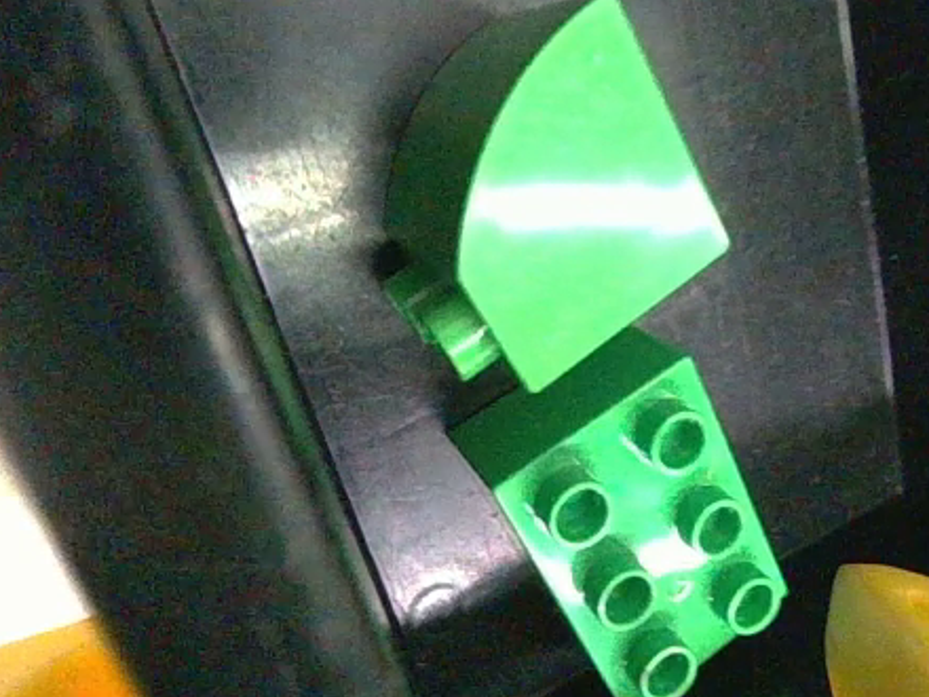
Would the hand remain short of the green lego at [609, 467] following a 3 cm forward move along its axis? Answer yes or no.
No
